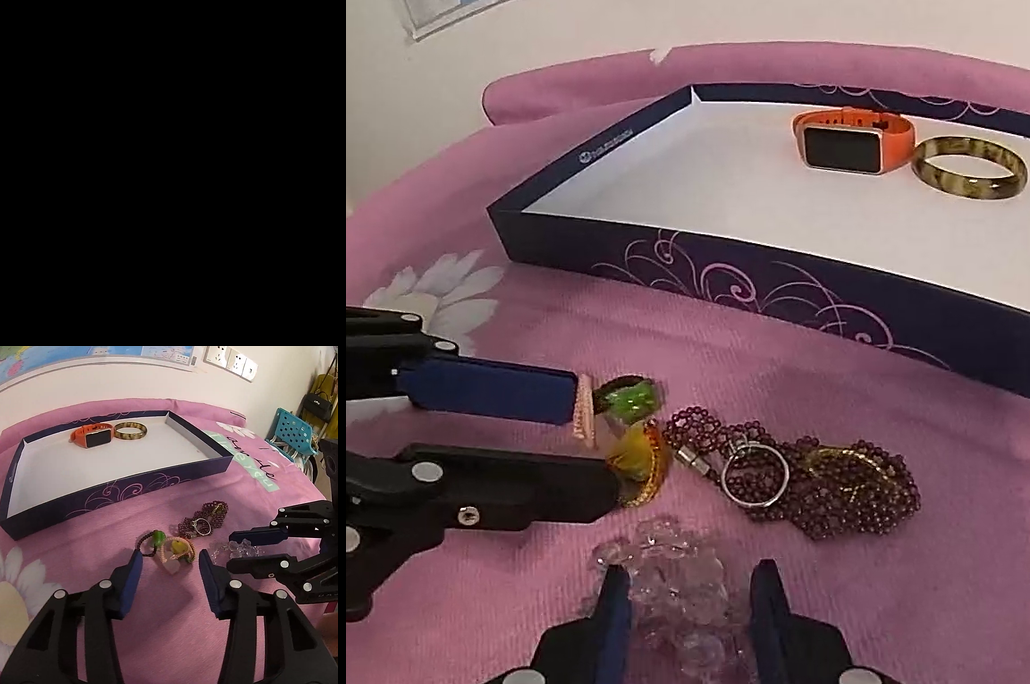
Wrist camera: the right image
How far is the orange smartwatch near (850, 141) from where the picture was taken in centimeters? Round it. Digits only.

26

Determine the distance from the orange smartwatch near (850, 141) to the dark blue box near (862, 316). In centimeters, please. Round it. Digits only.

13

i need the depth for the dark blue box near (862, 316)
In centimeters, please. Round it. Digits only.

17

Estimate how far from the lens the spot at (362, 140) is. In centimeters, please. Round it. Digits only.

95

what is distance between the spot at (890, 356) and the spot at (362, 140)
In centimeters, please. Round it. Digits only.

117

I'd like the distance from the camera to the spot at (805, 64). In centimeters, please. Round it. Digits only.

37

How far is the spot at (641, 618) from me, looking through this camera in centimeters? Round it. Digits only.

12

